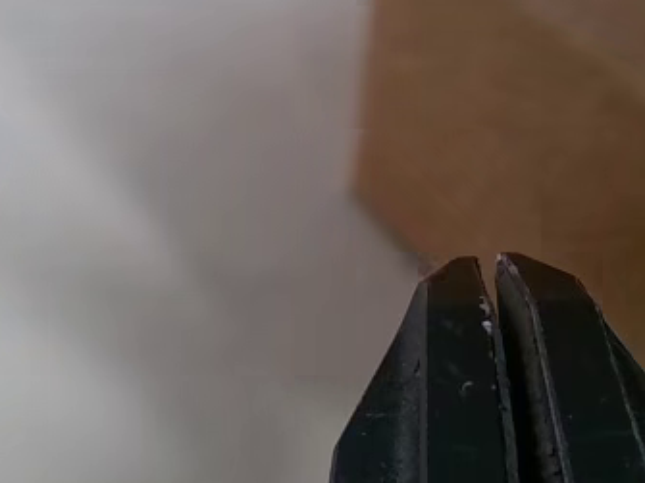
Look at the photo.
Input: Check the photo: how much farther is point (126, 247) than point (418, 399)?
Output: 6.6 cm.
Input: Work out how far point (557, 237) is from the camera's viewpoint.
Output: 9.0 cm.
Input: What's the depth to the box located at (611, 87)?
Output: 7.4 cm.
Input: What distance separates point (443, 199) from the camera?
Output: 11.1 cm.
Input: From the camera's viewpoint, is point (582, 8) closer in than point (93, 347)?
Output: Yes.
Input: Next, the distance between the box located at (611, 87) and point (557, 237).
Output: 2.2 cm.
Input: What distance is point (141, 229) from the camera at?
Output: 13.5 cm.
